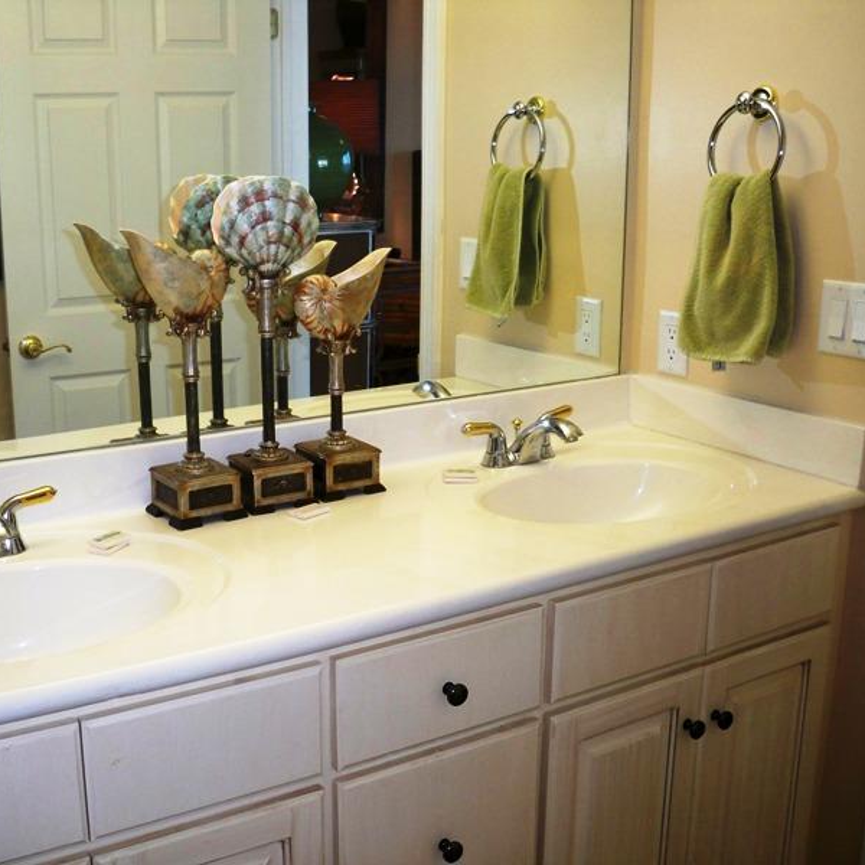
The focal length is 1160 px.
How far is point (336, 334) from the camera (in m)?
1.79
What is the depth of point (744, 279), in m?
1.89
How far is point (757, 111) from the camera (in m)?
1.87
